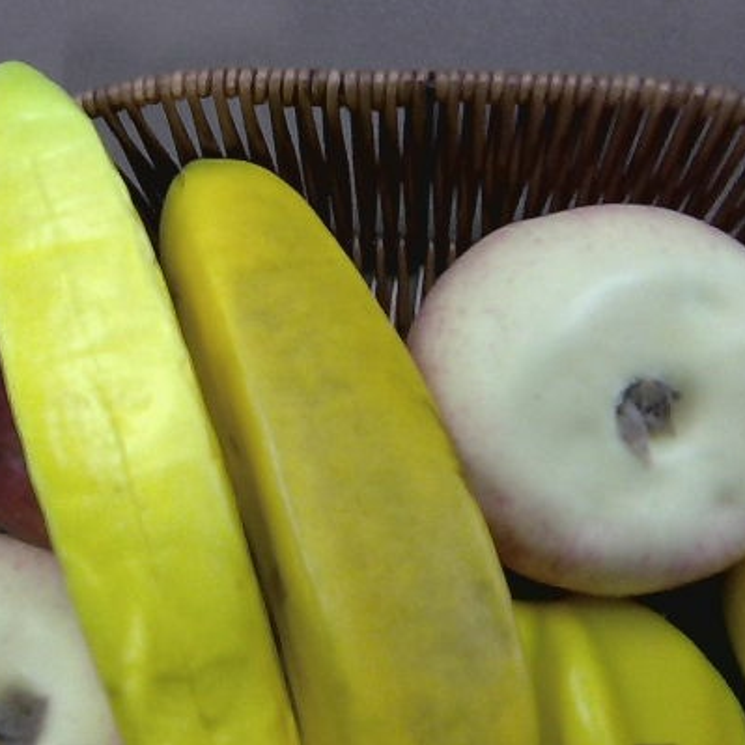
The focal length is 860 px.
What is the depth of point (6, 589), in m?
0.181
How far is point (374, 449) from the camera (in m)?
0.155
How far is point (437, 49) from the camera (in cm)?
23.9
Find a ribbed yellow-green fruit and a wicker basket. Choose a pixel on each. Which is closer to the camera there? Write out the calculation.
Ribbed yellow-green fruit: at (381, 579), depth ≈ 14.4 cm
Wicker basket: at (415, 163), depth ≈ 21.0 cm
Compare the depths: 14.4 < 21.0
Answer: ribbed yellow-green fruit
